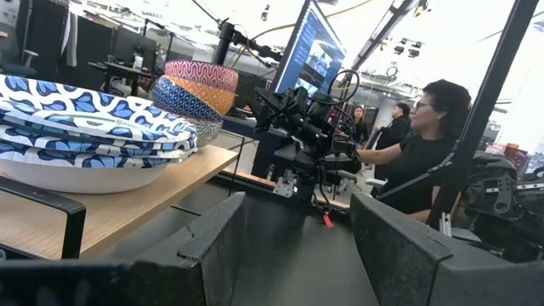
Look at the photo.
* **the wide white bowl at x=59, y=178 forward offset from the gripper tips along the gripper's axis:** 8 centimetres
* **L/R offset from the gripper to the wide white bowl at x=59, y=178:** 16 centimetres to the left
